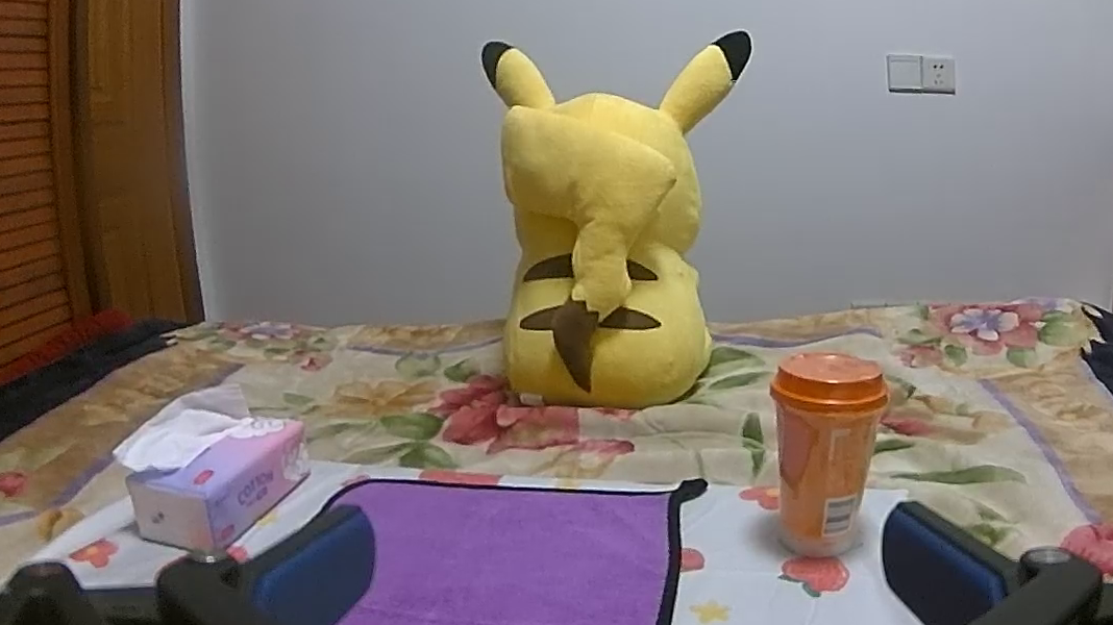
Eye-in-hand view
Which side of the image has the orange cup in it, right or left?
=> Right
If a person described the orange cup as being to the left of the yellow plush toy here, did they make an error?
=> Yes
If the tissue box located at 197,508 gets towed away from the middle of the image, which side goes last, left or right?
=> Right
The tissue box located at 197,508 gets reached by a sideways scan starting at the image centre if the scan goes which way, right or left?
=> Left
